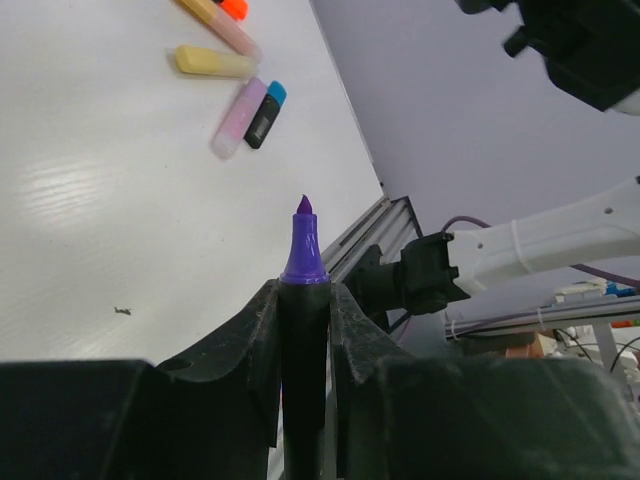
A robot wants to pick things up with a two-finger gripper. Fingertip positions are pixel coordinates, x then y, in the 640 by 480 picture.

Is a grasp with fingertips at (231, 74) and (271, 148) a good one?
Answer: No

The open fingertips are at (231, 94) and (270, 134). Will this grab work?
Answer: Yes

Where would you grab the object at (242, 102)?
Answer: [[229, 89], [270, 140]]

